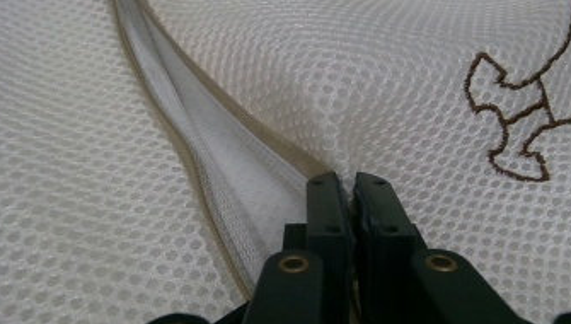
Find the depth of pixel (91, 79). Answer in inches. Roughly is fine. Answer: 5 inches
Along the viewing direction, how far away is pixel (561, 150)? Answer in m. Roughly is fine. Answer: 0.13 meters
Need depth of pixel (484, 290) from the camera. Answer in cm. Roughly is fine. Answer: 6 centimeters
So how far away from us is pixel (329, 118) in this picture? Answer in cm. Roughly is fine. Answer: 11 centimeters
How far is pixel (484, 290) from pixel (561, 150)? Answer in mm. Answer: 108 millimeters
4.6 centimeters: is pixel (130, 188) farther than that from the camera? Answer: Yes
